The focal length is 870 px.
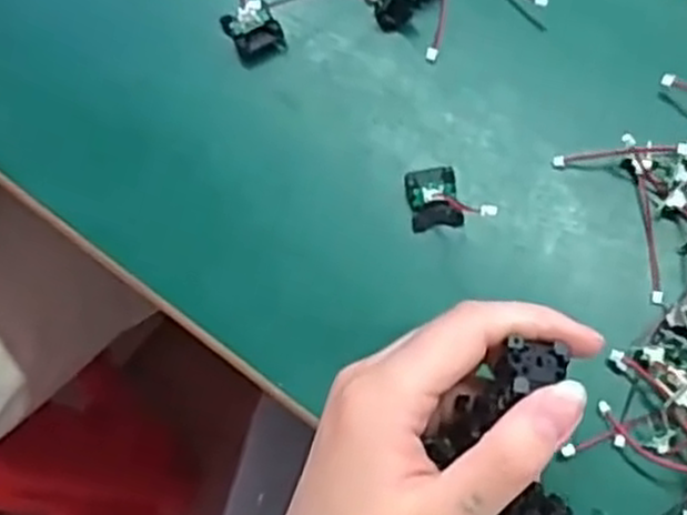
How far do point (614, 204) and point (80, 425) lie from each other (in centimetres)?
79.2

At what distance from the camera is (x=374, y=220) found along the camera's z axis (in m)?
0.36

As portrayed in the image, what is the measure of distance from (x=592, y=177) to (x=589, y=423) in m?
0.10

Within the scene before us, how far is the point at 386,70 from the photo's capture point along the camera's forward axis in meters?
0.38

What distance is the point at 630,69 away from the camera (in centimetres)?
36.7

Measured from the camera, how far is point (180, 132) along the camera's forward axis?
0.39 metres

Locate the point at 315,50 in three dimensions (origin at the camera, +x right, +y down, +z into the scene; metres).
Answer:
(-0.010, -0.089, 0.385)

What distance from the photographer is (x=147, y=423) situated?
3.471 feet

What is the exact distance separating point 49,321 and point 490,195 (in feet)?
1.08

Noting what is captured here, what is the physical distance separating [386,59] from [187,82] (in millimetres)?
89

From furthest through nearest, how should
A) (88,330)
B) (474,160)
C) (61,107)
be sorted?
(88,330) → (61,107) → (474,160)

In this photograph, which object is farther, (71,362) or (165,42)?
(71,362)

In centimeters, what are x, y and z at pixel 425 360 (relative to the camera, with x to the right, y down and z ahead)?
(2.6, 3.2, 26.7)

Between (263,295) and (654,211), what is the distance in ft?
0.54

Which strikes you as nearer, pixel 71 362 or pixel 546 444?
pixel 546 444

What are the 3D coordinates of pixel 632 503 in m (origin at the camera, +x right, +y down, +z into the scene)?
(0.109, 0.092, 0.315)

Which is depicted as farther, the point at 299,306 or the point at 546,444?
the point at 299,306

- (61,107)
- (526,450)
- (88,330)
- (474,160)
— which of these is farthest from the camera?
(88,330)

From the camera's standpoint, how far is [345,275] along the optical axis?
36.3 centimetres

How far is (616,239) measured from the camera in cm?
34.4

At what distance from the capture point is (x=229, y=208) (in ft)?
1.24

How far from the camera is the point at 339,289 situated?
0.36 metres
